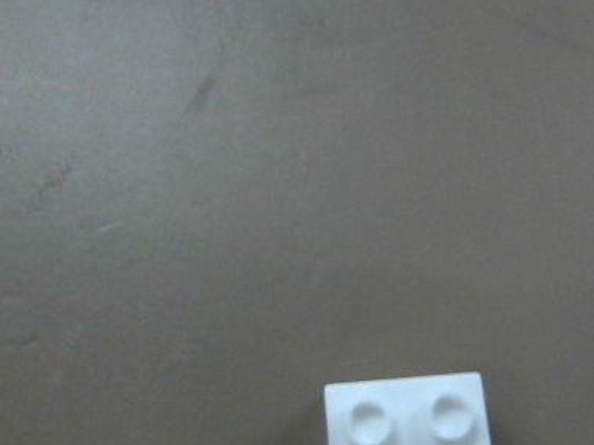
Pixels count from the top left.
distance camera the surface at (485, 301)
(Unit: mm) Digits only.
169
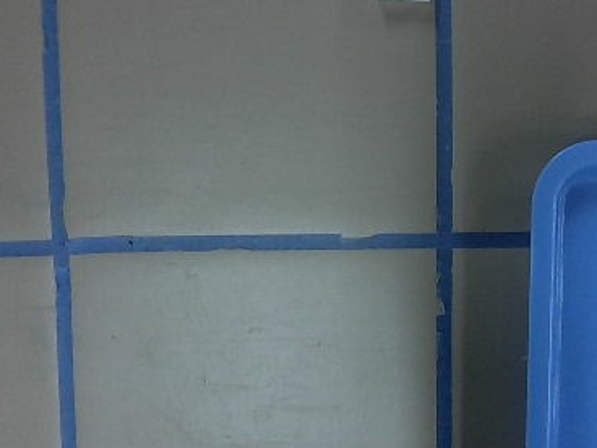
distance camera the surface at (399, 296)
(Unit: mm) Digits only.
466
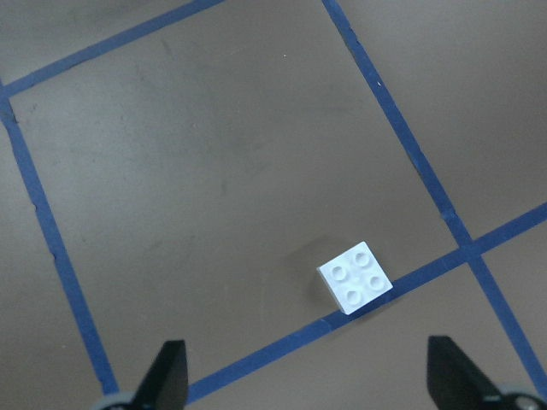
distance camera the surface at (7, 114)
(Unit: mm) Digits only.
275
